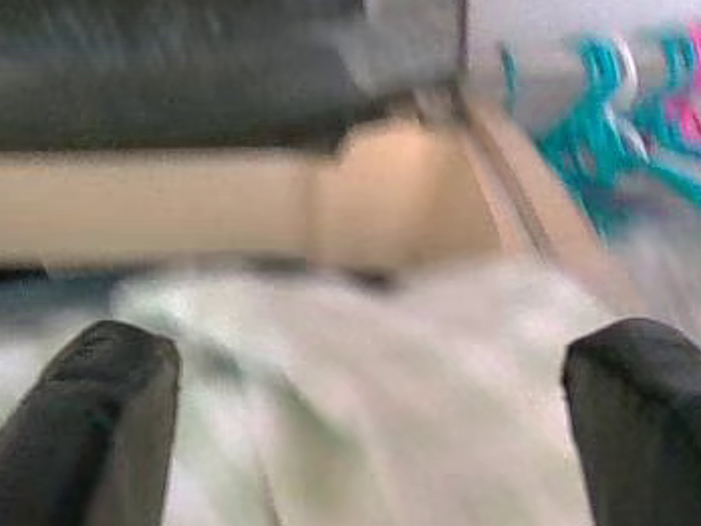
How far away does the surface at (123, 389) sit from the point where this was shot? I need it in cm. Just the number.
7.7

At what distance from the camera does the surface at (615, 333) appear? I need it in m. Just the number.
0.097

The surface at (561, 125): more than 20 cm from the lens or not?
Yes

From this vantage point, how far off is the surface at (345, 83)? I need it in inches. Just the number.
18.3

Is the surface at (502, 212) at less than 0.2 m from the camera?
No

